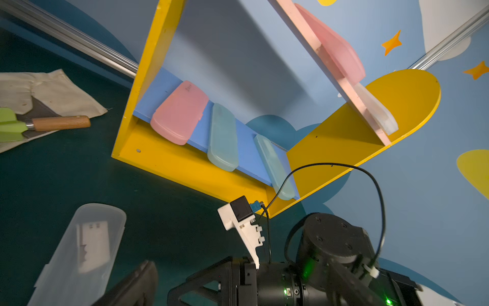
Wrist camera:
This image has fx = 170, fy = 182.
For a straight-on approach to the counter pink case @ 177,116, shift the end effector 12.7cm left and 1.7cm up.
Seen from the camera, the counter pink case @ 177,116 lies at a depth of 33.9cm.
